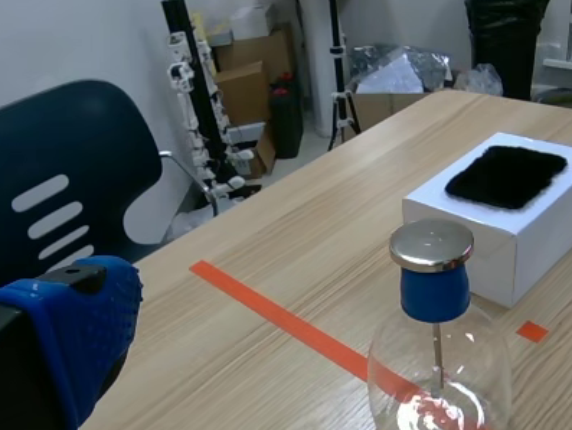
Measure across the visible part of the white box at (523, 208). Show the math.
Physical size ~ 12.9 cm
Opposite edges: (469, 152), (565, 252)
Size in the image = sqrt((565 - 469)**2 + (252 - 152)**2) = 139 px
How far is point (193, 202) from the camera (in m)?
2.333
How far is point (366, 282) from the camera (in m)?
0.553
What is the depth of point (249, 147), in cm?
249.2
